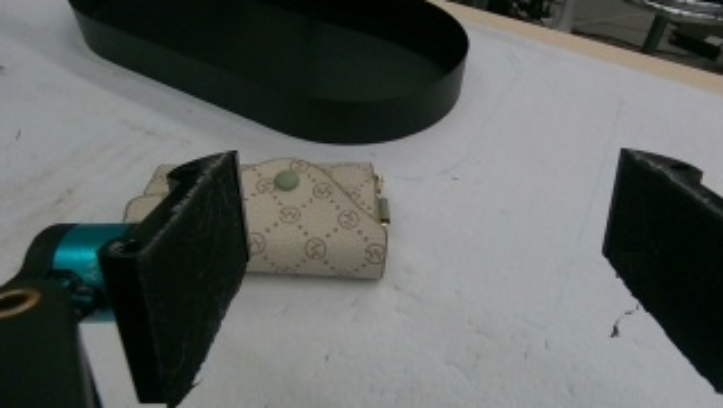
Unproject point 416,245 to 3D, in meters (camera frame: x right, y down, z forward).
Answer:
(0.026, 0.020, 0.235)

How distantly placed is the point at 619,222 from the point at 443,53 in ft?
0.880

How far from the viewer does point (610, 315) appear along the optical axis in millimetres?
208

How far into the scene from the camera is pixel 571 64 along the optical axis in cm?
36.3

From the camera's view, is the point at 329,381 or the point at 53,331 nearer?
the point at 53,331

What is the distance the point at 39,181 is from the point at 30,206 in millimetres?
18

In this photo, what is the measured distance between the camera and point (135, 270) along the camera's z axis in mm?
70

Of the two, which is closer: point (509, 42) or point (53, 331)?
point (53, 331)

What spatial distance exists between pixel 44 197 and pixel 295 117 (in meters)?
0.130

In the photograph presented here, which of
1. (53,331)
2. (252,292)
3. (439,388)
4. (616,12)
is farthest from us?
(616,12)

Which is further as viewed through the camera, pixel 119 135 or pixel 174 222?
pixel 119 135

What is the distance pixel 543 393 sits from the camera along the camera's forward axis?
183mm

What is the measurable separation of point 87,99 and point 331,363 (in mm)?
234

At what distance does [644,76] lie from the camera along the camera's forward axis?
356mm

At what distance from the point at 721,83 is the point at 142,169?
40.3 cm

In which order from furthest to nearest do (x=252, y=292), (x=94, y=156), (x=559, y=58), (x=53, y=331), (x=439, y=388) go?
(x=559, y=58), (x=94, y=156), (x=252, y=292), (x=439, y=388), (x=53, y=331)

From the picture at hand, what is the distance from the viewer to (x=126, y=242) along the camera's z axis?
0.244 ft

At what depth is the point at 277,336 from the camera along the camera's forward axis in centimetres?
19.9

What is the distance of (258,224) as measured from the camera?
205 millimetres

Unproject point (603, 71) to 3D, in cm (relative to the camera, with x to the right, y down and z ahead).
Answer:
(18.0, -9.9, 35.9)

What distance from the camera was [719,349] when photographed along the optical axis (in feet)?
0.251

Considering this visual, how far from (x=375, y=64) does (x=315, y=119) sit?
0.309 feet

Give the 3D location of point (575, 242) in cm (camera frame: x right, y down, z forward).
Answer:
(10.5, 1.9, 23.8)
